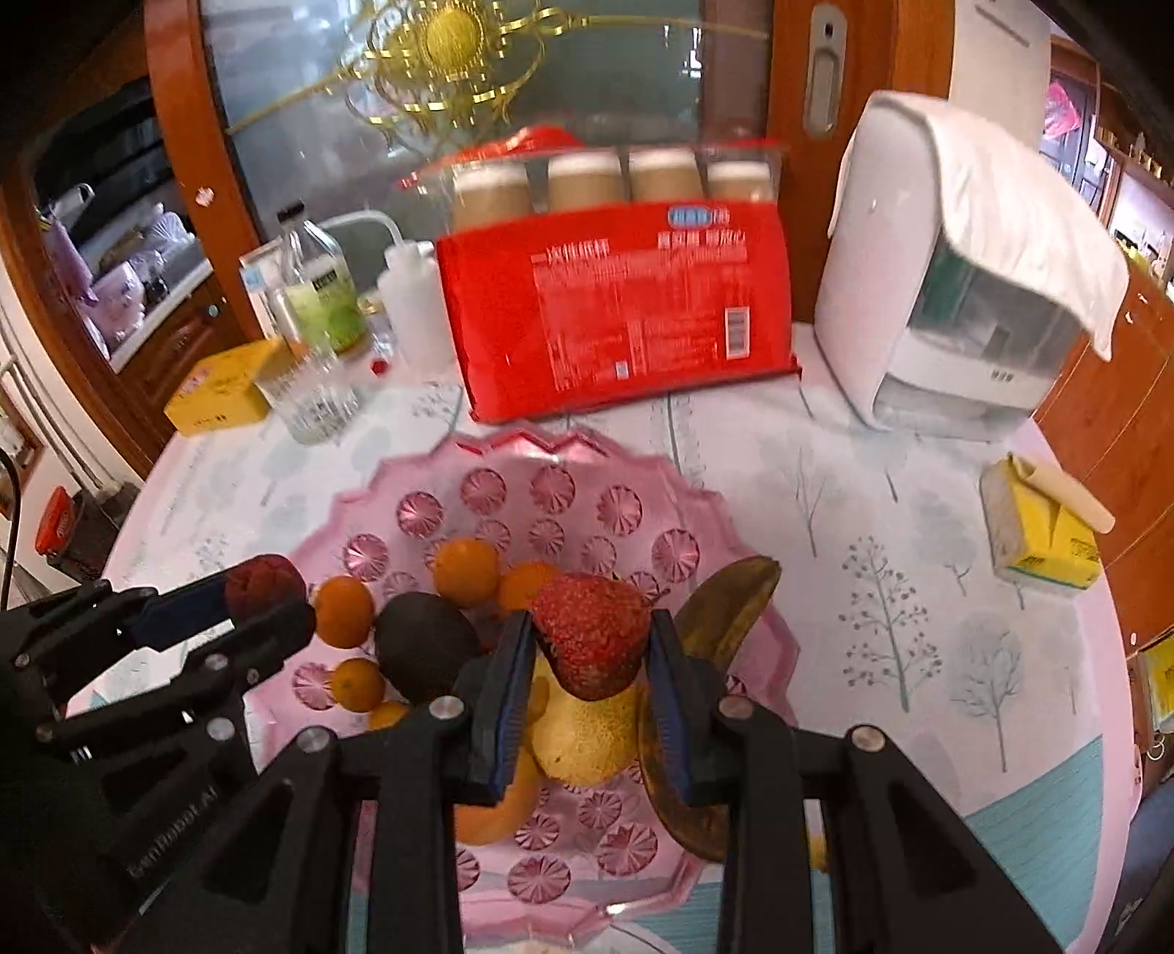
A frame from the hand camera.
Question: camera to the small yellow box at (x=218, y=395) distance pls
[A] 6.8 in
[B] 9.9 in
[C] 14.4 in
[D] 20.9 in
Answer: [C]

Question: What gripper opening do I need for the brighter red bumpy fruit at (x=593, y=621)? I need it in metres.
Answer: 0.027 m

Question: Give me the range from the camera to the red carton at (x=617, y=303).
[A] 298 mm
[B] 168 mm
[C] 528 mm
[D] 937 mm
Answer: [A]

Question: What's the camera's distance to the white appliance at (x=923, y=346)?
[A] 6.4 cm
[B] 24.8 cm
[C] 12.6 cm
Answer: [B]

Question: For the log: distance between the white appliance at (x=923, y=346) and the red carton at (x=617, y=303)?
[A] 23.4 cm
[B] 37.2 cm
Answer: [A]

